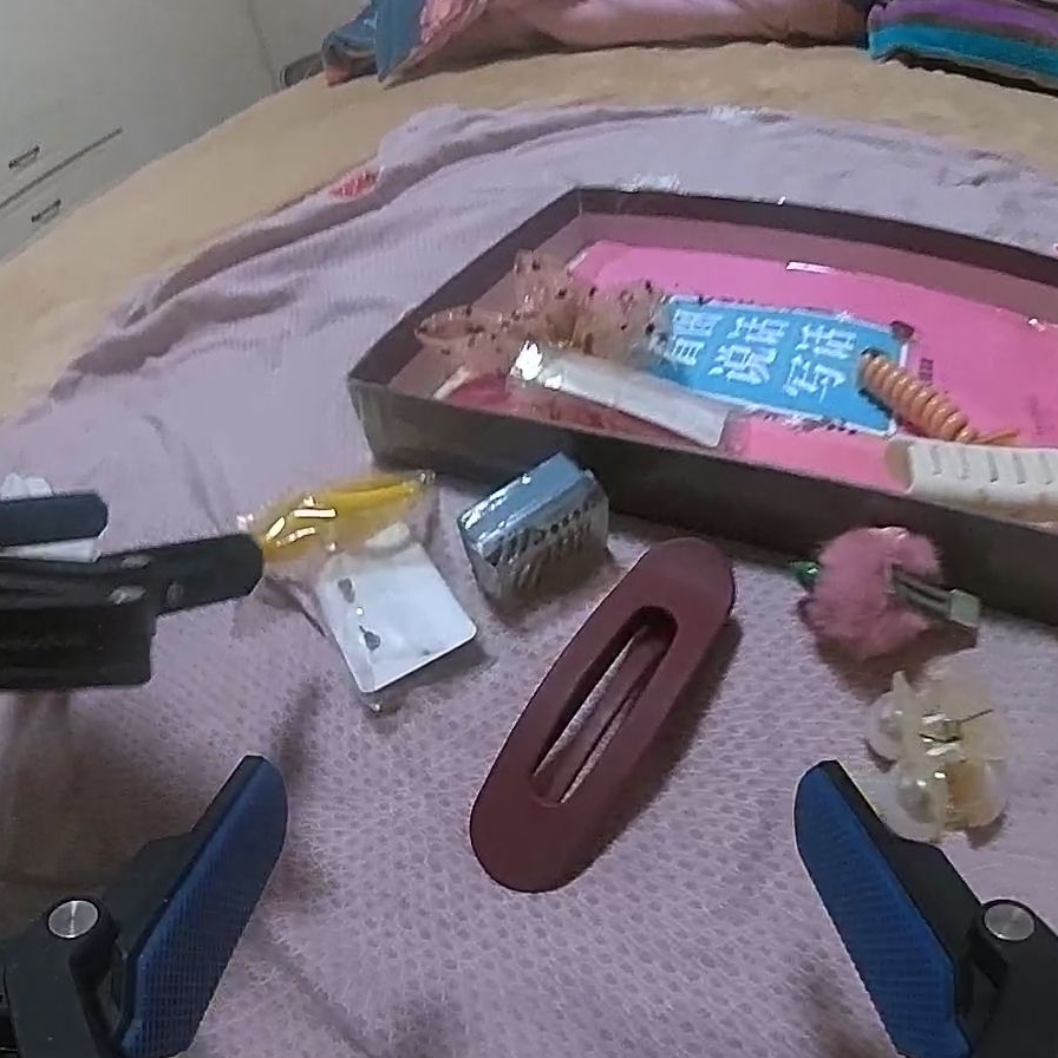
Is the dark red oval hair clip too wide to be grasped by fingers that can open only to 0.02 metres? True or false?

true

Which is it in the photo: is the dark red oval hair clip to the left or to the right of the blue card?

left

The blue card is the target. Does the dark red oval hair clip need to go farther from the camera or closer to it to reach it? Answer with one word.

farther

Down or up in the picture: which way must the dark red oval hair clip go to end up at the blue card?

up

